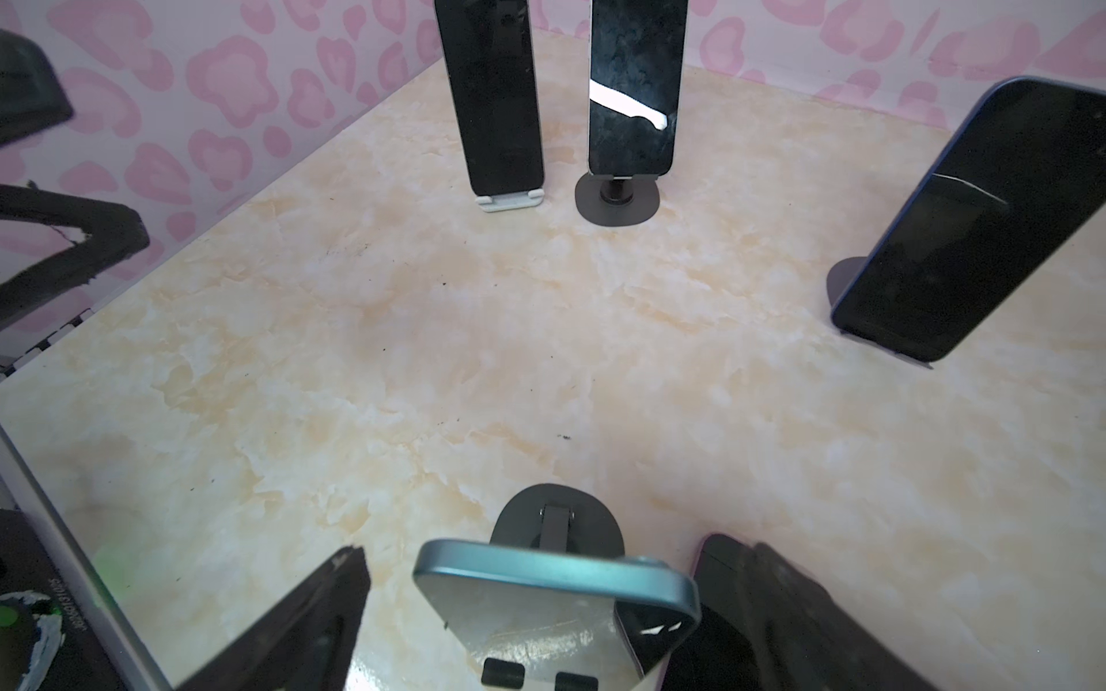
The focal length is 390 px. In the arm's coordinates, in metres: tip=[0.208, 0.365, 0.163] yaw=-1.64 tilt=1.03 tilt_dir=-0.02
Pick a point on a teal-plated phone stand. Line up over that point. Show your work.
Teal-plated phone stand: at (556, 603)
Spot straight below the gripper: (545, 568)
Gap right in the image ≈ 0.002 m
Gap up in the image ≈ -0.007 m
Image right, in the arm's axes = (cos(yaw), sin(yaw)) = (cos(-1.64), sin(-1.64)) = (-0.069, -0.998)
Image up, in the arm's axes = (-sin(yaw), cos(yaw)) = (0.998, -0.069)
Move = gap right × image right + gap up × image up = 0.002 × (-0.069, -0.998) + (-0.007) × (0.998, -0.069) = (-0.007, -0.002) m
Goal = tip + move = (0.208, 0.365) + (-0.007, -0.002) = (0.201, 0.363) m
Length of the move = √((-0.007)² + (-0.002)²) = 0.007 m
Lined up before the move (within 0.02 m)? 0.007 < 0.02, so yes
